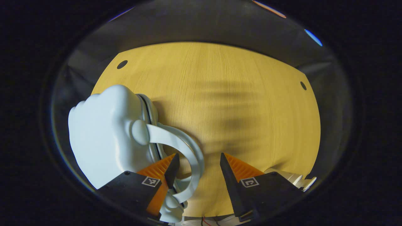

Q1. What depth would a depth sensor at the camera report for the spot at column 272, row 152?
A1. 0.200 m

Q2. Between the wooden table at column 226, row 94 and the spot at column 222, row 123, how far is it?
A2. 0.082 m

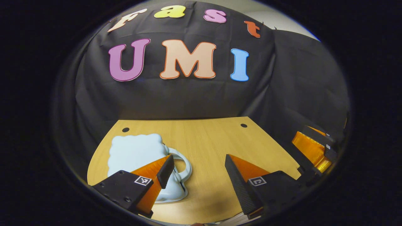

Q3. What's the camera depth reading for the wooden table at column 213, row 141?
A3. 0.500 m

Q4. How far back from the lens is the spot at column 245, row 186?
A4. 0.062 m

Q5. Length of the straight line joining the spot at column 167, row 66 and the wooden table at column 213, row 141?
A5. 0.527 m

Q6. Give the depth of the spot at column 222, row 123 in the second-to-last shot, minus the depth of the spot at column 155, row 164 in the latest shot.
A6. 0.114 m

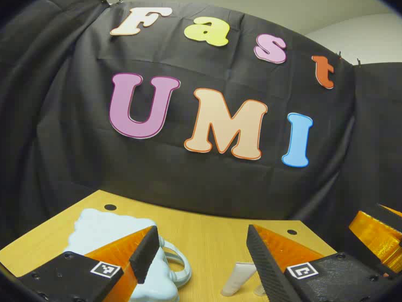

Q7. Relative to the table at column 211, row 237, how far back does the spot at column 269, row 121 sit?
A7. 0.149 m

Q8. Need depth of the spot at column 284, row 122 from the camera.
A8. 0.821 m

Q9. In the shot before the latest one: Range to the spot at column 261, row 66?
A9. 0.597 m

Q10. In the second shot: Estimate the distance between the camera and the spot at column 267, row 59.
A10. 0.578 m

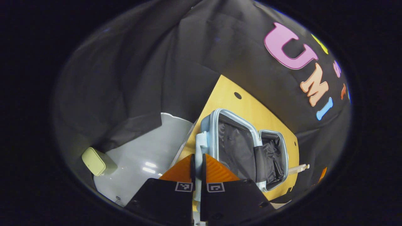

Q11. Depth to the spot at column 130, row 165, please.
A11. 0.490 m

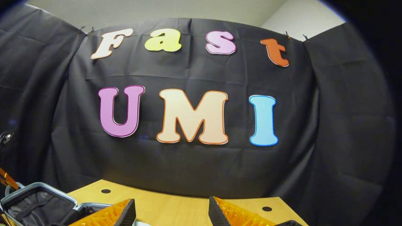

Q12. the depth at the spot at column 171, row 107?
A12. 0.768 m

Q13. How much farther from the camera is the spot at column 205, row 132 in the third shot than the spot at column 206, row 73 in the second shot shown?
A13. 0.256 m

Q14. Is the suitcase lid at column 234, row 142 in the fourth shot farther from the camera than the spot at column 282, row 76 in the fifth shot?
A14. nope

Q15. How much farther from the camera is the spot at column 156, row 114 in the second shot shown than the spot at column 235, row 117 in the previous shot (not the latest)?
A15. 0.355 m

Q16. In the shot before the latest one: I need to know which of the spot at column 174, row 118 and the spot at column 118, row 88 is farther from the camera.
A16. the spot at column 174, row 118

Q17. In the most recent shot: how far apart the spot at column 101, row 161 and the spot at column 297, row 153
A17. 1.208 m

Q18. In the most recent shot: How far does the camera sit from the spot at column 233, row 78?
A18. 0.834 m

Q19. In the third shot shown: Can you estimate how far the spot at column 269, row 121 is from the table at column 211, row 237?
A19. 0.689 m

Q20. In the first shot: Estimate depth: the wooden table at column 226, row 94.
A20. 0.237 m

